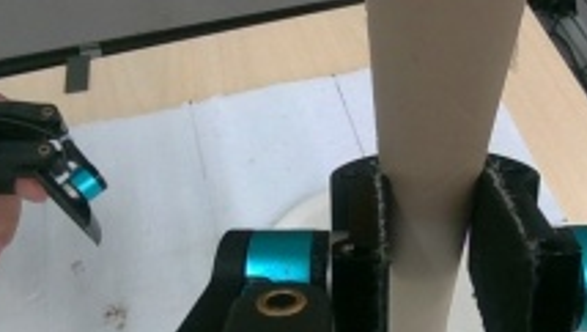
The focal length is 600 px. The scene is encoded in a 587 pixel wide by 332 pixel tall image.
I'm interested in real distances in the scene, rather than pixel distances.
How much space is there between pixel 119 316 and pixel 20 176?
0.502 feet

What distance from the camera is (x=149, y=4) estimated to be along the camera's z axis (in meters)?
1.575

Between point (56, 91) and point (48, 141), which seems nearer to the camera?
point (48, 141)

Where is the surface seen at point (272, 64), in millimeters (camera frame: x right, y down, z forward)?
(-17, -95, 569)

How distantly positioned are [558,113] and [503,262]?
47.2 centimetres

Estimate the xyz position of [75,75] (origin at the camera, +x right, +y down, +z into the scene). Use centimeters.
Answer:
(-19.8, -8.3, 58.0)

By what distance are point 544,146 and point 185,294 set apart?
0.310m

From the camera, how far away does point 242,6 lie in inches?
60.93

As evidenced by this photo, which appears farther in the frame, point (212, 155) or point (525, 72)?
point (525, 72)

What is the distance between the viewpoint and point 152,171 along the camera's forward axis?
0.493 meters

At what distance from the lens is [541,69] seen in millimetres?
534

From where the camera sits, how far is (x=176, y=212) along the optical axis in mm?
469

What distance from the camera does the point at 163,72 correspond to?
57.4 centimetres

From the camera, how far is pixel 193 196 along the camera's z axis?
0.476 metres

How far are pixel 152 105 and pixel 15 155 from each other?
0.255 m

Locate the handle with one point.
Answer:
(445, 31)

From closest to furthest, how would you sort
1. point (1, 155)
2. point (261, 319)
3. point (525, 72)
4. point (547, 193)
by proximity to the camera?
point (261, 319), point (1, 155), point (547, 193), point (525, 72)

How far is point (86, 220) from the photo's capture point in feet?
1.009
